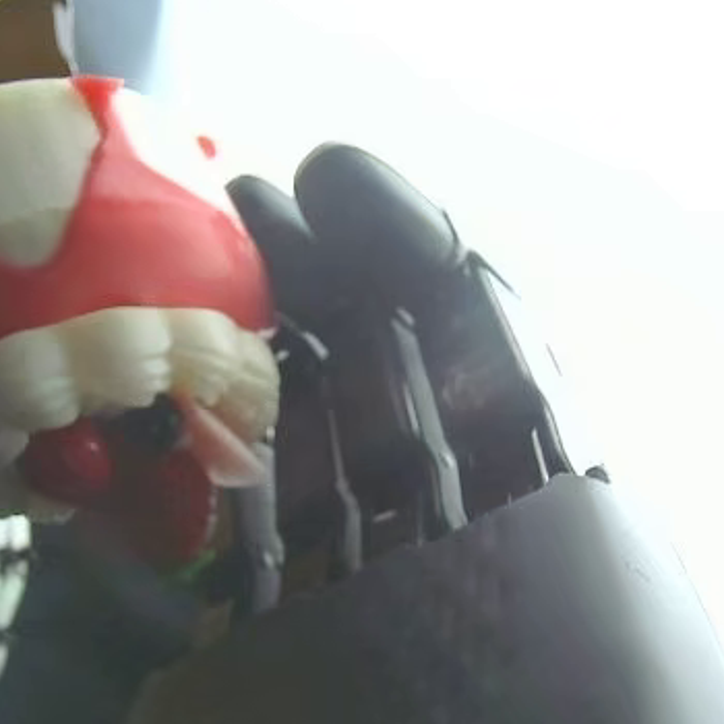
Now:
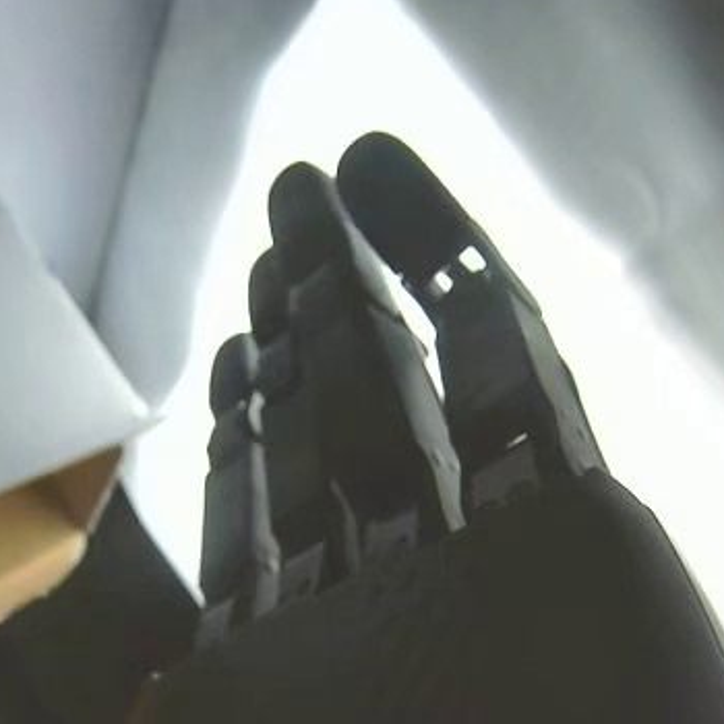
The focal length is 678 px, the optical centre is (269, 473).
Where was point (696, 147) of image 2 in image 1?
out of view
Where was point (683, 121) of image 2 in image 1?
out of view
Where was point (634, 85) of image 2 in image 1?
out of view
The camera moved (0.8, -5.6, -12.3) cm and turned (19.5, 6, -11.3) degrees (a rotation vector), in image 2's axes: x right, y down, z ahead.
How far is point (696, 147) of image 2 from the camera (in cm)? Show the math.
Match in image 1: out of view, so can't triangulate
Estimated depth ≈ 20.4 cm
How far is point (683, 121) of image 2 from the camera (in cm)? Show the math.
Match in image 1: out of view, so can't triangulate
Estimated depth ≈ 20.4 cm
